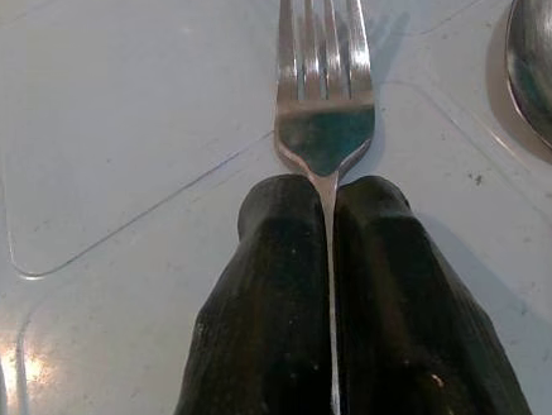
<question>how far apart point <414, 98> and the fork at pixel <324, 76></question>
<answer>around 2.5 cm</answer>
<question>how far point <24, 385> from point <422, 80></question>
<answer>around 10.4 cm</answer>
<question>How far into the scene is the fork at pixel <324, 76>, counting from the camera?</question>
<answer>around 12.7 cm</answer>
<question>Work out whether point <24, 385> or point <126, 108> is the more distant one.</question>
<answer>point <126, 108></answer>
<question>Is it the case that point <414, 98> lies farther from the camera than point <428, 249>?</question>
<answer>yes</answer>
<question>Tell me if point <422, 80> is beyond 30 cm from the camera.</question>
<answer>no</answer>
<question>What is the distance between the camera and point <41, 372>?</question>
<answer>around 9.9 cm</answer>
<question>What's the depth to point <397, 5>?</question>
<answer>around 13.0 cm</answer>
